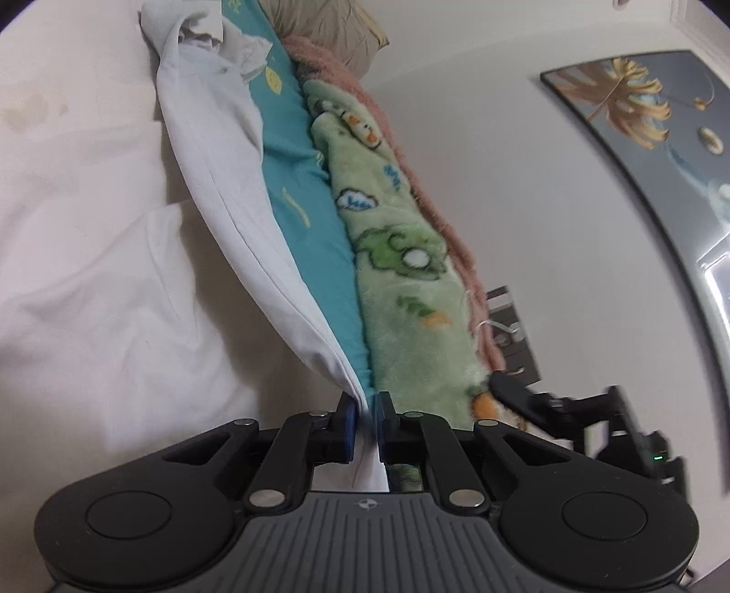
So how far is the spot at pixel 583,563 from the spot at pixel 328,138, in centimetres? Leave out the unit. 68.7
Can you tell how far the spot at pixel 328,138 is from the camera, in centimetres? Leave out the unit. 59.1
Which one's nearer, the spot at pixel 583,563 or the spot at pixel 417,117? spot at pixel 583,563
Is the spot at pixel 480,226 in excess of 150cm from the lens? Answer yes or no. No
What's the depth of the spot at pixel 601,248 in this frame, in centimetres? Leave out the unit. 76.2
